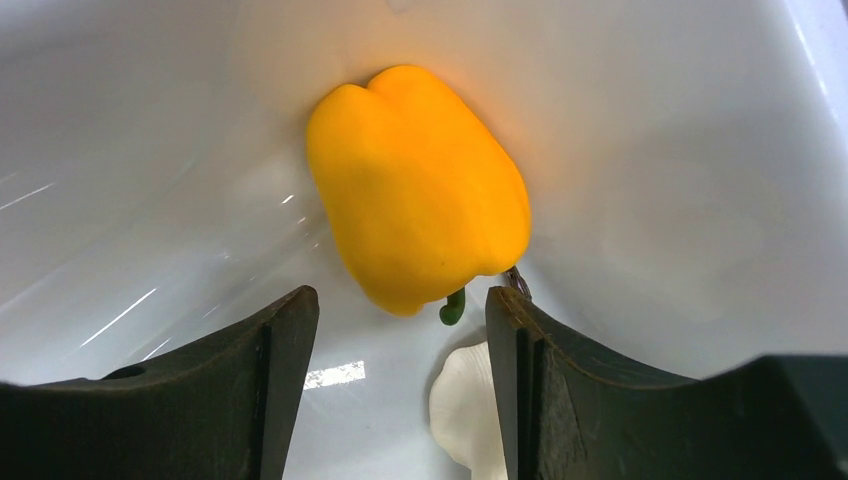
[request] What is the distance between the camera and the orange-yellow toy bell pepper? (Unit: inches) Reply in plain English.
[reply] About 5.7in.
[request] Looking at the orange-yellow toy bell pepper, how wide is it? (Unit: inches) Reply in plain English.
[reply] About 2.7in across.
